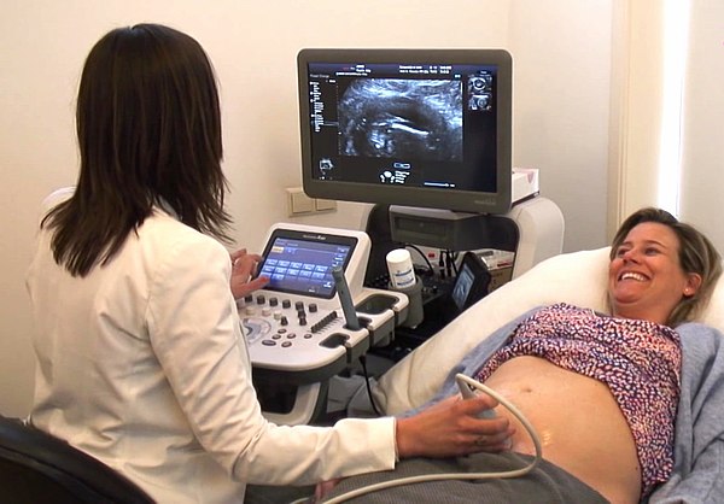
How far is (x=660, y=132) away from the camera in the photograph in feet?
6.93

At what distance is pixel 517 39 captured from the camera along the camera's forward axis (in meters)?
2.62

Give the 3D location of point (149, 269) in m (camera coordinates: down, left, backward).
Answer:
(0.02, 0.28, -1.03)

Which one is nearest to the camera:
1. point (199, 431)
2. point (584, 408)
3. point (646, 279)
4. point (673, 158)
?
point (199, 431)

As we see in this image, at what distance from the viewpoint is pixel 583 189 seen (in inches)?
100

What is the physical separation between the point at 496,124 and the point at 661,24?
58cm

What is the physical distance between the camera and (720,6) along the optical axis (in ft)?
6.27

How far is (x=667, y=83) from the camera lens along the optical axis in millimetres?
2080

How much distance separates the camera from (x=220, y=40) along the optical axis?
84.1 inches

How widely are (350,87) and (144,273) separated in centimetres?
106

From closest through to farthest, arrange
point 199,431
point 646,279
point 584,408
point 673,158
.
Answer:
point 199,431 → point 584,408 → point 646,279 → point 673,158

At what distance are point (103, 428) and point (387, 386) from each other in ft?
2.81

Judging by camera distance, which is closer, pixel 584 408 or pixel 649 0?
pixel 584 408

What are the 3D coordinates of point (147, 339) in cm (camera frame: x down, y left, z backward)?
(12, 29, -106)

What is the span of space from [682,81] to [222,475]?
1.58 meters

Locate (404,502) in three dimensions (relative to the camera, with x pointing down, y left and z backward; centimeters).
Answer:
(37, -6, -119)

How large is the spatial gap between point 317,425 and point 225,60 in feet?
3.40

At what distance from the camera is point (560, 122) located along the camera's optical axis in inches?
101

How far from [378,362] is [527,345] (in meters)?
0.49

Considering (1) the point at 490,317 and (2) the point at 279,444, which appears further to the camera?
(1) the point at 490,317

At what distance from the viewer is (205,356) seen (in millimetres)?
1037

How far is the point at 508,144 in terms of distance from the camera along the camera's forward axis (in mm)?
1811

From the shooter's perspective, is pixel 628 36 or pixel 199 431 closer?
pixel 199 431
